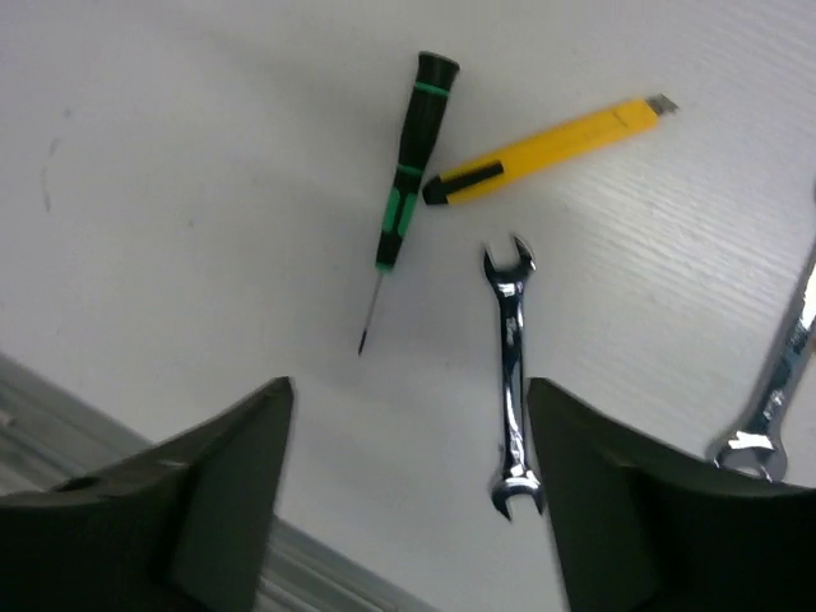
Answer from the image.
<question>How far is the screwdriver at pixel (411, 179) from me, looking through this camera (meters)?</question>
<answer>0.229 meters</answer>
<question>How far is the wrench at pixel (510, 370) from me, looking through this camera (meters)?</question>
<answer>0.251 meters</answer>
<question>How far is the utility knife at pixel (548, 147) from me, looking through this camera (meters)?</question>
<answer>0.219 meters</answer>
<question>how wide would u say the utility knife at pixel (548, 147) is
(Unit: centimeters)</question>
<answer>1.5 centimeters</answer>
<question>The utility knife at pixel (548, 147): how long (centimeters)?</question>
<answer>11.2 centimeters</answer>
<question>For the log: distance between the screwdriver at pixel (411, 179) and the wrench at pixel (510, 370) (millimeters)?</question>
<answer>105 millimeters</answer>
